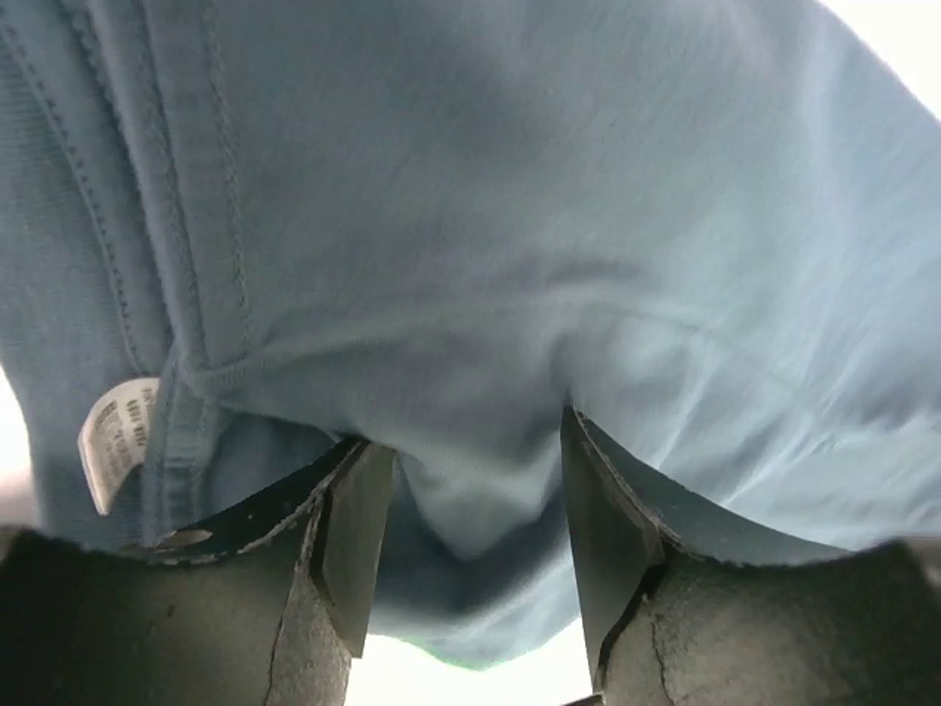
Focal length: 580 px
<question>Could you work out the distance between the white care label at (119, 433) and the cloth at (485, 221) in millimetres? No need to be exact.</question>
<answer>About 85 mm.</answer>
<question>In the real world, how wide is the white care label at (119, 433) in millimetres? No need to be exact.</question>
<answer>About 12 mm.</answer>
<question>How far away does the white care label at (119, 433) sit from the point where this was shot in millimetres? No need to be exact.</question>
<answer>About 113 mm.</answer>
